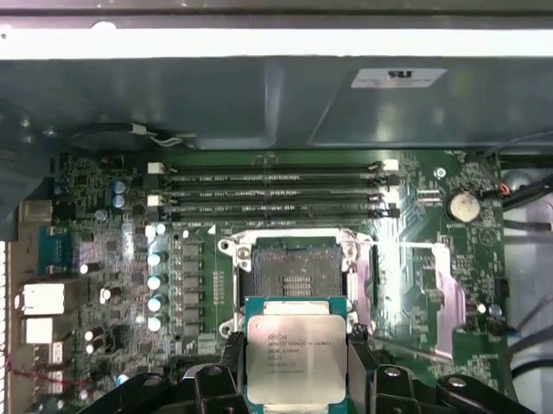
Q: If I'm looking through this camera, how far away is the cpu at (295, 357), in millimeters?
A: approximately 146 millimeters
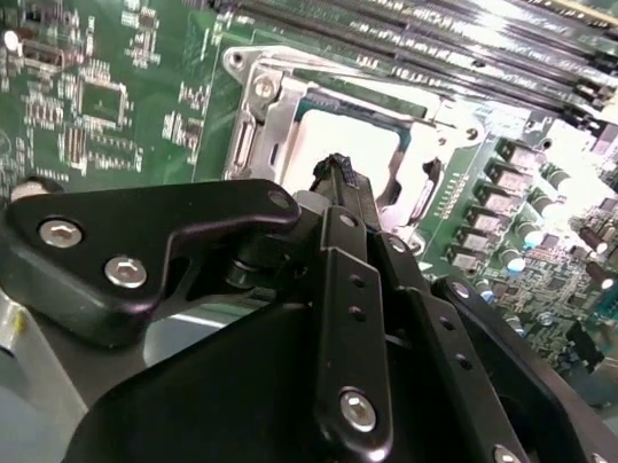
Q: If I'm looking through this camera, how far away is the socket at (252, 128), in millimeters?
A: approximately 172 millimeters
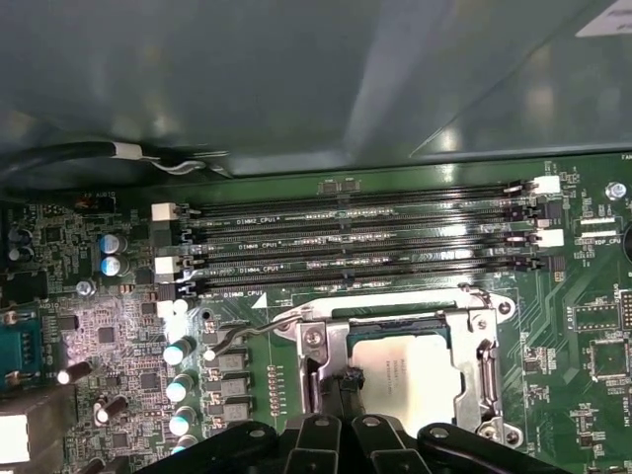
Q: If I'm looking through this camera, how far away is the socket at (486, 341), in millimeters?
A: approximately 163 millimeters
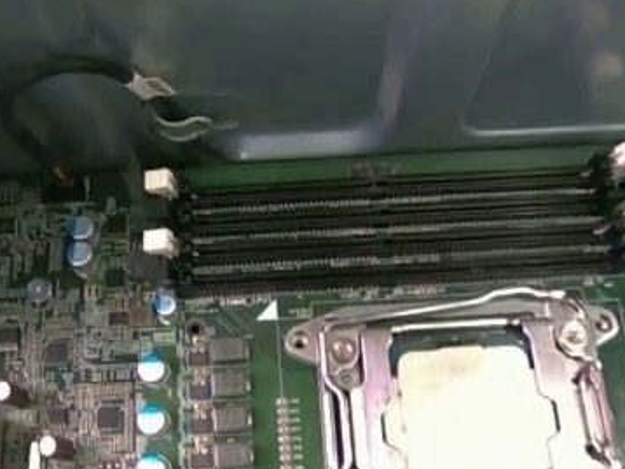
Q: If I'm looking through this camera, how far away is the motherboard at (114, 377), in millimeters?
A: approximately 208 millimeters
